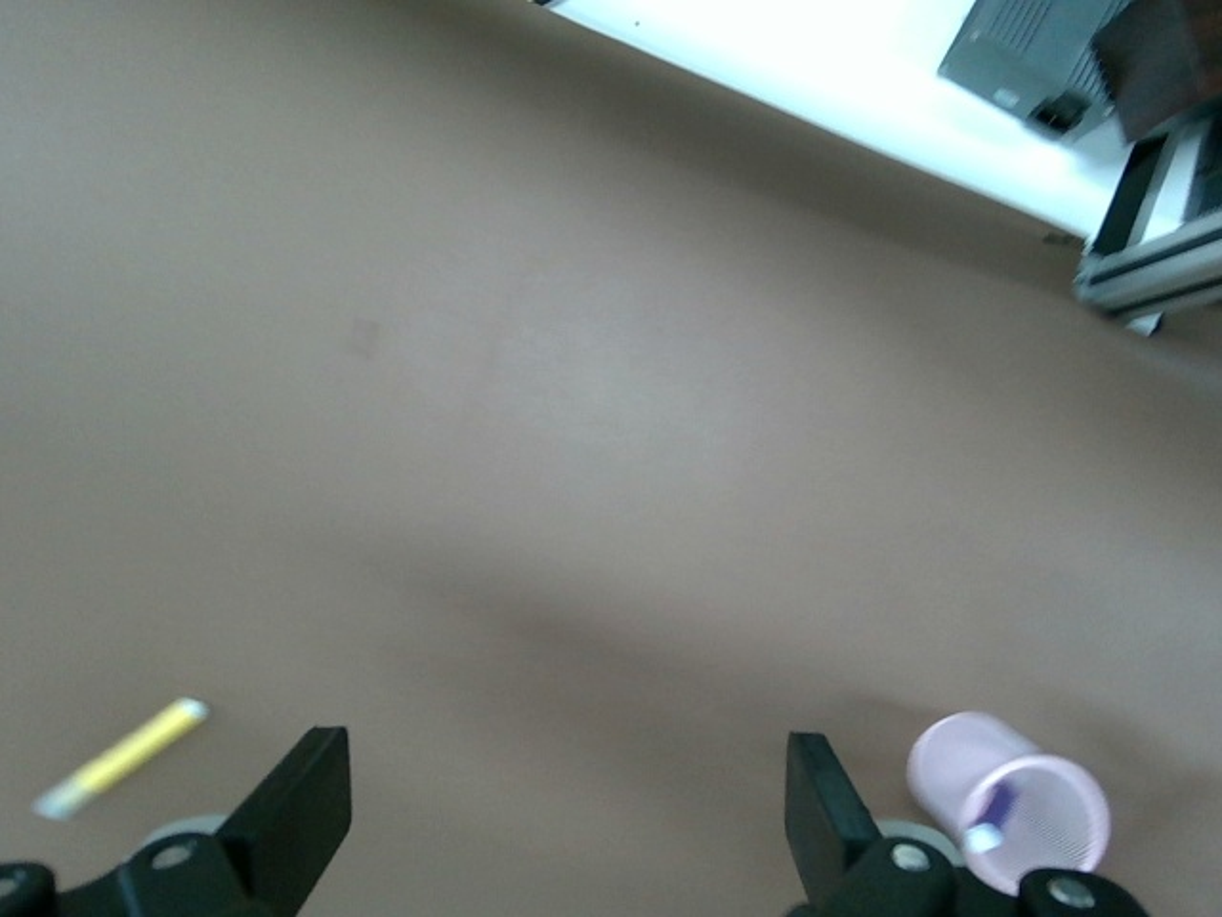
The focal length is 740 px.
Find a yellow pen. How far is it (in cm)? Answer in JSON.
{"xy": [126, 755], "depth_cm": 54.1}
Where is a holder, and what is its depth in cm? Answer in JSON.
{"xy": [1009, 801], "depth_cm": 50.2}
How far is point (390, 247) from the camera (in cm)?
54.9
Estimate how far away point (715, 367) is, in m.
0.552
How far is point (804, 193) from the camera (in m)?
0.551
